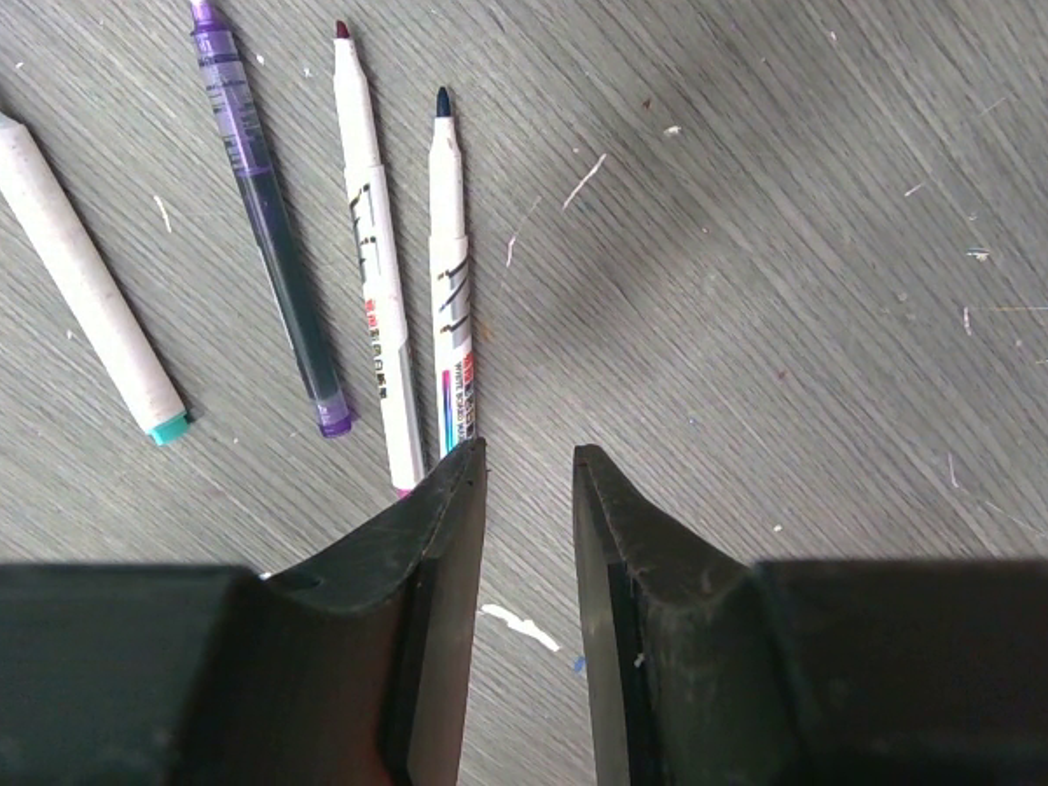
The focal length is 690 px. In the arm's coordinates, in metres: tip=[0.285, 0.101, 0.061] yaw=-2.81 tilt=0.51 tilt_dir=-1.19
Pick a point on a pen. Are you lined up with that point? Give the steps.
Pen: at (219, 60)
Going straight down, the gripper lands at: (535, 370)
Gap right in the image ≈ -0.074 m
Gap up in the image ≈ 0.082 m
Image right, in the arm's axes = (cos(yaw), sin(yaw)) = (cos(-2.81), sin(-2.81)) = (-0.946, -0.326)
Image up, in the arm's axes = (-sin(yaw), cos(yaw)) = (0.326, -0.946)
Move = gap right × image right + gap up × image up = -0.074 × (-0.946, -0.326) + 0.082 × (0.326, -0.946) = (0.097, -0.053) m
Goal = tip + move = (0.285, 0.101) + (0.097, -0.053) = (0.382, 0.048) m
Length of the move = √(0.097² + (-0.053)²) = 0.111 m
Lined up (within 0.02 m)? 0.111 ≥ 0.02, so no
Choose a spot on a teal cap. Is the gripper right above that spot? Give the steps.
Teal cap: at (172, 428)
Going straight down, the gripper lands at: (535, 370)
Gap right in the image ≈ -0.109 m
Gap up in the image ≈ -0.019 m
Image right, in the arm's axes = (cos(yaw), sin(yaw)) = (cos(-2.81), sin(-2.81)) = (-0.946, -0.326)
Image up, in the arm's axes = (-sin(yaw), cos(yaw)) = (0.326, -0.946)
Move = gap right × image right + gap up × image up = -0.109 × (-0.946, -0.326) + (-0.019) × (0.326, -0.946) = (0.097, 0.054) m
Goal = tip + move = (0.285, 0.101) + (0.097, 0.054) = (0.382, 0.155) m
Length of the move = √(0.097² + 0.054²) = 0.111 m
Lined up (within 0.02 m)? 0.111 ≥ 0.02, so no
